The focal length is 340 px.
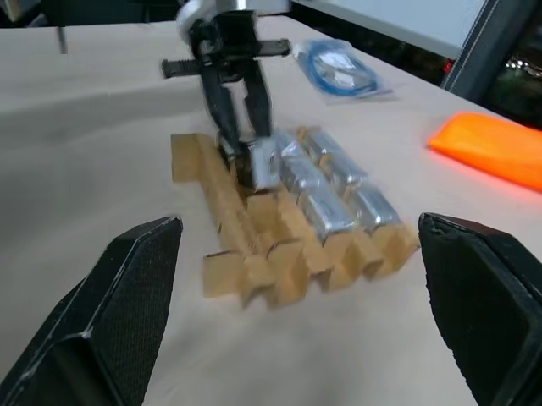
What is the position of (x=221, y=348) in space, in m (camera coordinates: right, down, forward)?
(-0.029, 0.095, 0.215)

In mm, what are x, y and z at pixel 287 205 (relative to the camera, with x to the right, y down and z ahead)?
(17, 3, 275)

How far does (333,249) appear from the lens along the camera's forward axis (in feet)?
0.830

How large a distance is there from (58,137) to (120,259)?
1.138ft

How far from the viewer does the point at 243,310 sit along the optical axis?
0.240 meters

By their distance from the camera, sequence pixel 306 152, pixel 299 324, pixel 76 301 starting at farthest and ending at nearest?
pixel 306 152 → pixel 299 324 → pixel 76 301

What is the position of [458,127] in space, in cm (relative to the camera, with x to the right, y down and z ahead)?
(25.4, -9.8, 43.9)

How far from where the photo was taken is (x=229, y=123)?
0.261m

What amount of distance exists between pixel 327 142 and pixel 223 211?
0.152 metres

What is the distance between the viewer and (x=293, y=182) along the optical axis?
0.946ft

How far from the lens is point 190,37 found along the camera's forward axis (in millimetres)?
269

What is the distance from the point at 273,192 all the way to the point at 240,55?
0.113 m

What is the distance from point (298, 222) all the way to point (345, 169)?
0.283 ft

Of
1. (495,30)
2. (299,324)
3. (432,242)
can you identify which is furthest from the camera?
(495,30)

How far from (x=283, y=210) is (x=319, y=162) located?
84mm

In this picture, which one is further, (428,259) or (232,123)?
(232,123)

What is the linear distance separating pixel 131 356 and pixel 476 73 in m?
0.897

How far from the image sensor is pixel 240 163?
277mm

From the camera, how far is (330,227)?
0.822 feet

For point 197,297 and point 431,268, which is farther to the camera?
point 197,297

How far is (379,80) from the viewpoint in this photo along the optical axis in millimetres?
574

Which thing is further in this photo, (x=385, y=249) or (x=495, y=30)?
(x=495, y=30)

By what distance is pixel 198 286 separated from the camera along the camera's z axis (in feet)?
0.816
